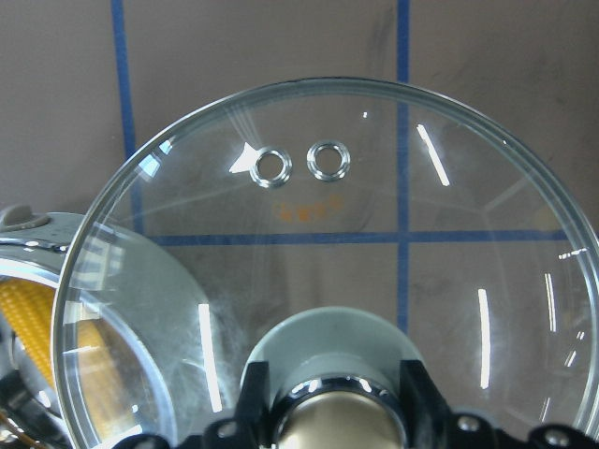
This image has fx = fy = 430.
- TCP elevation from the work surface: 9.5 inches
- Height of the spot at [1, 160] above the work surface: 0.0 inches
